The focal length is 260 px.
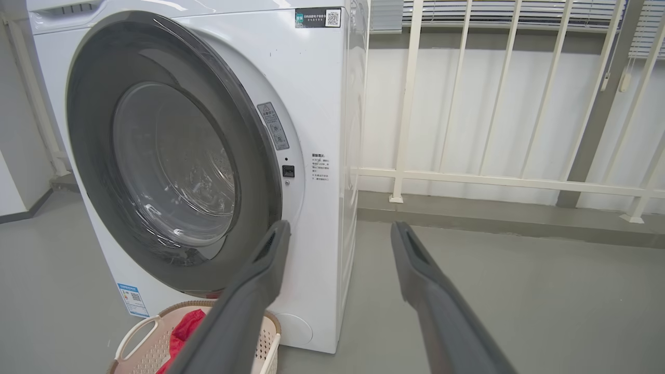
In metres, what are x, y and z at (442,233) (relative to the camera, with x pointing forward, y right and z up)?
(1.150, 0.503, -0.120)

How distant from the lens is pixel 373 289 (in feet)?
2.68

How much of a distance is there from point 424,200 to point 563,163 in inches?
25.51

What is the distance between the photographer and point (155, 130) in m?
0.50

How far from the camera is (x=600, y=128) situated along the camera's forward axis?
1055 millimetres

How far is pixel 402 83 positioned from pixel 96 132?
1.12m

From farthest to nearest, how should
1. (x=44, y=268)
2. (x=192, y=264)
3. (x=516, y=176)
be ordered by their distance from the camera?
(x=516, y=176) > (x=44, y=268) > (x=192, y=264)

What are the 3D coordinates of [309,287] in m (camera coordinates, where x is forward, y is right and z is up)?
(0.514, -0.043, -0.162)

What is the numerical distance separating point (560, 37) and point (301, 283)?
128.9 centimetres

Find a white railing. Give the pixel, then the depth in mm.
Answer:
(410, 104), 1115 mm

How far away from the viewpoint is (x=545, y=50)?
3.343 feet

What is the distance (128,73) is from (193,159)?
171mm

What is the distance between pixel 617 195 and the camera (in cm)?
118.6

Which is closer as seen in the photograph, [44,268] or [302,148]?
[302,148]

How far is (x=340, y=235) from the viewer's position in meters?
0.48

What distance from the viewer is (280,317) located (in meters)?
0.56

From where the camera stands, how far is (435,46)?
1.10m

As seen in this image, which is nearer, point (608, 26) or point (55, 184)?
point (608, 26)
